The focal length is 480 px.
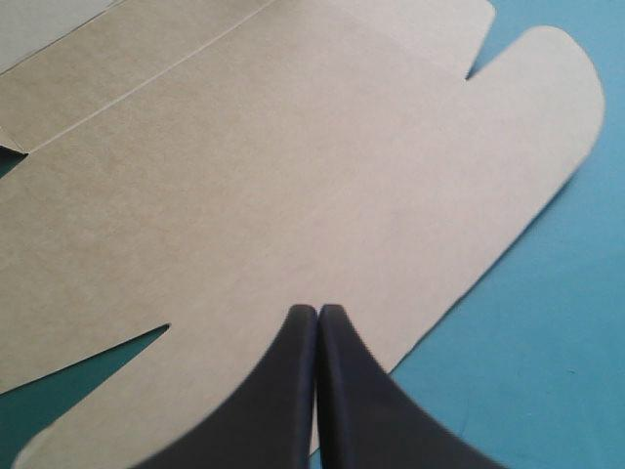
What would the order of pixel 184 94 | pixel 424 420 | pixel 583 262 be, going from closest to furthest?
1. pixel 424 420
2. pixel 583 262
3. pixel 184 94

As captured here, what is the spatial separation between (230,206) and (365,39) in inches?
8.29

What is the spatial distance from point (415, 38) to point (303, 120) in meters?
0.15

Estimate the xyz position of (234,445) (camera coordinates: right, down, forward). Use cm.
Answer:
(-1.0, 3.1, 6.4)

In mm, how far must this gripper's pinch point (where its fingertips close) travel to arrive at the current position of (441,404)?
155

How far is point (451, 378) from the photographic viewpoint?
0.836 ft

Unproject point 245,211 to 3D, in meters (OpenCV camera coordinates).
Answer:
(-0.043, 0.000, 0.318)

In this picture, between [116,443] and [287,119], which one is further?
[287,119]

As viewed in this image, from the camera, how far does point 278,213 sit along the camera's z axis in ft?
1.04

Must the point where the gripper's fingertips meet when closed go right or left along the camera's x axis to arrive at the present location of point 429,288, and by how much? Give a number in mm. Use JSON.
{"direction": "right", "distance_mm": 68}

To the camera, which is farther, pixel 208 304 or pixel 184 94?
pixel 184 94

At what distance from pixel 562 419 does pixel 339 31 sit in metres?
0.34

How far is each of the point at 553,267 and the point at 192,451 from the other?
288mm

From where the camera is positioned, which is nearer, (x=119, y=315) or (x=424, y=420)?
(x=424, y=420)

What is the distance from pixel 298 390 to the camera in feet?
0.26

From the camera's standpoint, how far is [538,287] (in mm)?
290

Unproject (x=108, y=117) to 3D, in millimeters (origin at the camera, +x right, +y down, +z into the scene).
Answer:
(-152, -71, 365)

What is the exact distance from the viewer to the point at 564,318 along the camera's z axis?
0.28 m

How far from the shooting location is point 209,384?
251mm

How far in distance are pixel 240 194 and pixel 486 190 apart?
0.17 metres

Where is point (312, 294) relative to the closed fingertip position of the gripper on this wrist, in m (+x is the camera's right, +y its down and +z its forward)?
(-0.001, 0.016, 0.160)

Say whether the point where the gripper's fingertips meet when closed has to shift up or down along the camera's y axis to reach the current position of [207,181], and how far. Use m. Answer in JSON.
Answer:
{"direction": "up", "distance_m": 0.053}

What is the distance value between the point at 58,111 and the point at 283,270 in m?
0.22

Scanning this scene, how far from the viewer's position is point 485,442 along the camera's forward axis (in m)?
0.24

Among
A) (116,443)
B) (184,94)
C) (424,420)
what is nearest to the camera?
(424,420)

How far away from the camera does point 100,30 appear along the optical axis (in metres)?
0.42

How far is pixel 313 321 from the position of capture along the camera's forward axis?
0.350ft
